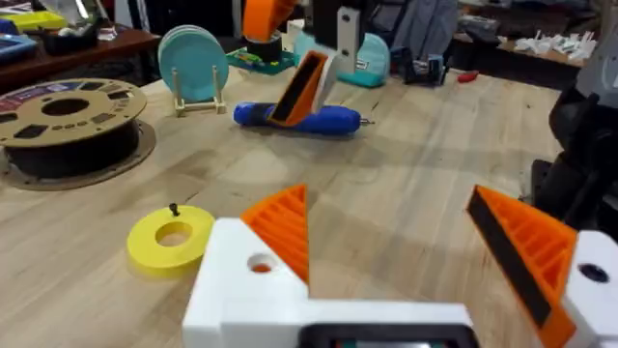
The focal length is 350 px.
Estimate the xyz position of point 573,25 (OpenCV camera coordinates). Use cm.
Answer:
(133.7, -76.1, 176.1)

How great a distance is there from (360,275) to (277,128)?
31.6 centimetres

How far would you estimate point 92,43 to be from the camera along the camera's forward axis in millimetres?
1169

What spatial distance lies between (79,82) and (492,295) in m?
0.614

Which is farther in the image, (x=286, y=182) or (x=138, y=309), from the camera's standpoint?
(x=286, y=182)

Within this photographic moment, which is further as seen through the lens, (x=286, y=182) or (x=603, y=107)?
(x=286, y=182)

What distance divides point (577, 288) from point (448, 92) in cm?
67.6

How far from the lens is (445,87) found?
0.785m

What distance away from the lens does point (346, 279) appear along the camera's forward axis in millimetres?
348

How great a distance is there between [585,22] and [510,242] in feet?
7.169

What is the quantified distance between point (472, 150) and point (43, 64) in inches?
46.57

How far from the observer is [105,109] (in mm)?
465

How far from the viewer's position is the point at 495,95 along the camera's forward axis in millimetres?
764

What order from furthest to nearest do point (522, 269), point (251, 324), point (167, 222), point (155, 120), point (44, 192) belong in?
point (155, 120) > point (44, 192) > point (167, 222) > point (522, 269) > point (251, 324)

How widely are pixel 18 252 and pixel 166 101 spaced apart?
1.210 ft

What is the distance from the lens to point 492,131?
2.040 feet

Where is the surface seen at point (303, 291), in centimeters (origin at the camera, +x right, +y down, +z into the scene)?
(-0.1, 3.8, 11.7)

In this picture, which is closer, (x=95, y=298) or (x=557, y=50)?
(x=95, y=298)

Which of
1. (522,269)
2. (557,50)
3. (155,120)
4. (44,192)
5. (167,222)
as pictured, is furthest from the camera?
(557,50)

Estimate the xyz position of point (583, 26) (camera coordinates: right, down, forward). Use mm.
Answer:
(1377, -749, 1746)

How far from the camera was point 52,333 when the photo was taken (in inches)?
11.30

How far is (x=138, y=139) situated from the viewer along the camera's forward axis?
0.528m

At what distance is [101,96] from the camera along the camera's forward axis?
49.9 centimetres
